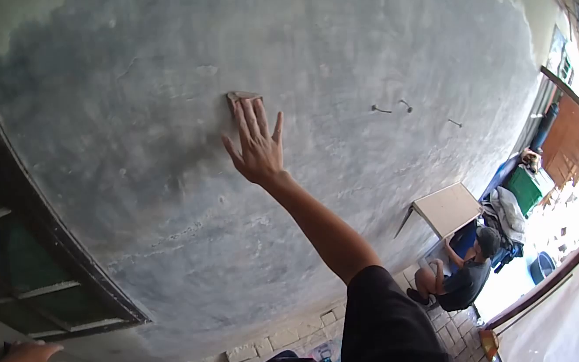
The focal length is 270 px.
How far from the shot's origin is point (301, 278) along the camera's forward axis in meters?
1.21

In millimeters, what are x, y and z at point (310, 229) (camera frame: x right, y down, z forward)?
(38, 85, 472)

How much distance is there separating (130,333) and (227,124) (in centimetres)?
108.6

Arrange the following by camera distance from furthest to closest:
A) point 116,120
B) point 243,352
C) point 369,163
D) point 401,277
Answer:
point 401,277 > point 243,352 > point 369,163 > point 116,120

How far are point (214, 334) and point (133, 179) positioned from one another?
1157 mm

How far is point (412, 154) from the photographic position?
90.4 centimetres

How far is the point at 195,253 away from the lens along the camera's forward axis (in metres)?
0.74

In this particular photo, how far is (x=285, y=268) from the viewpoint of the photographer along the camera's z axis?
1061 mm

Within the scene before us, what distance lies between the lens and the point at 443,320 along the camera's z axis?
6.111 feet

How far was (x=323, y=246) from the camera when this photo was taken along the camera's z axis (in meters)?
0.46

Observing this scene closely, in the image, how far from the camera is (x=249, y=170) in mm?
508

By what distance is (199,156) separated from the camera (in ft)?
1.75

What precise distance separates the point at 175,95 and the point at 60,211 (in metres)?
0.38

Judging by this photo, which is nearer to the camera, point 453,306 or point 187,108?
point 187,108

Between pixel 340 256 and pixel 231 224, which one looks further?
pixel 231 224

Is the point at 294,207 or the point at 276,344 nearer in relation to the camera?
the point at 294,207

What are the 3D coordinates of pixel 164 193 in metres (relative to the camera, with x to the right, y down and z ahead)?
(-0.277, 0.025, 0.550)

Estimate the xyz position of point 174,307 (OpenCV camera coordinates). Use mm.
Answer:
(-448, 502, 908)

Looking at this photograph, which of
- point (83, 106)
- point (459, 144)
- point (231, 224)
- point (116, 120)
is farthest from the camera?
point (459, 144)

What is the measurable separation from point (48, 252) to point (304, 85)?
0.77m

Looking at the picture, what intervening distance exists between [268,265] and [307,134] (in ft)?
1.85

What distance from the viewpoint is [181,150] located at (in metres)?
0.50

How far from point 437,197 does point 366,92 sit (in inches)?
36.95
